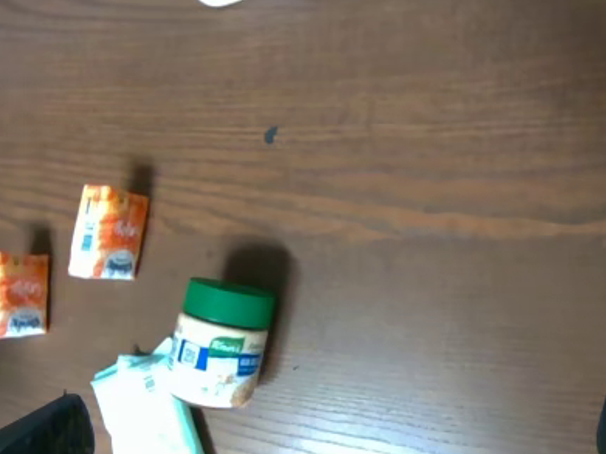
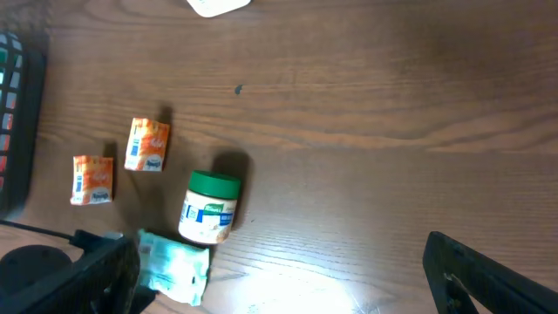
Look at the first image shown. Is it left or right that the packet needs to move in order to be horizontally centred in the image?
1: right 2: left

1

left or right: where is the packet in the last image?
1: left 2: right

1

